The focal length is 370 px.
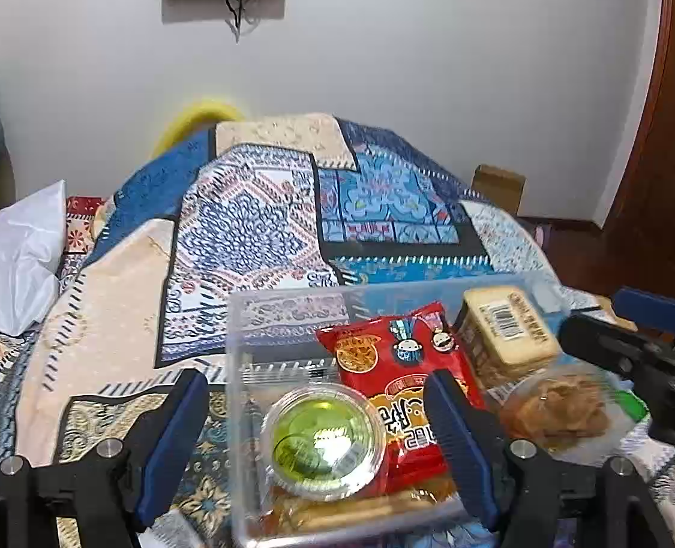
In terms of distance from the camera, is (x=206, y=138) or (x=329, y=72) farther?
(x=329, y=72)

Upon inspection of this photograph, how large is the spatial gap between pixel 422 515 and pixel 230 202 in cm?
38.7

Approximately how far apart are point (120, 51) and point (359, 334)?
1304mm

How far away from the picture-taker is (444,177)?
0.603 m

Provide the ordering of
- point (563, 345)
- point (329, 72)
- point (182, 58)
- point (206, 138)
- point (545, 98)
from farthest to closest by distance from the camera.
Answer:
1. point (545, 98)
2. point (329, 72)
3. point (182, 58)
4. point (206, 138)
5. point (563, 345)

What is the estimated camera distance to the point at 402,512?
150mm

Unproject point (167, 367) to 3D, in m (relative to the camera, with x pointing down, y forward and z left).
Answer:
(0.075, 0.265, 0.135)

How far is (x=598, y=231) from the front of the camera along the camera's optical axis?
1.831 meters

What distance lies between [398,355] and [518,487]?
0.500 feet

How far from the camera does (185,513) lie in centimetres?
17.9

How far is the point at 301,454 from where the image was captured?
152 mm

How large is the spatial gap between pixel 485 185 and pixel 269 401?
4.067ft

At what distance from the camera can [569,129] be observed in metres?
1.451

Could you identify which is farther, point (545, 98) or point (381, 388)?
point (545, 98)

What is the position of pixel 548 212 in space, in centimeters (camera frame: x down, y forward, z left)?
(-33.8, 177.2, -115.8)

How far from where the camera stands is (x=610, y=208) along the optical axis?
171.8cm

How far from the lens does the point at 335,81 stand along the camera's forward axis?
1186mm

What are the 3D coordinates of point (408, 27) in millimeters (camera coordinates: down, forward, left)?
(-879, 1092, -264)

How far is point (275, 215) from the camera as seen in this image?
1.436ft

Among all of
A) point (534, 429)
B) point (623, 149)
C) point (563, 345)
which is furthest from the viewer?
point (623, 149)

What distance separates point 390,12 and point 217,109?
2.298 ft

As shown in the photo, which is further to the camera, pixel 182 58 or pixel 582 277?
pixel 582 277

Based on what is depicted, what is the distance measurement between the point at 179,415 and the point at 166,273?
302 mm
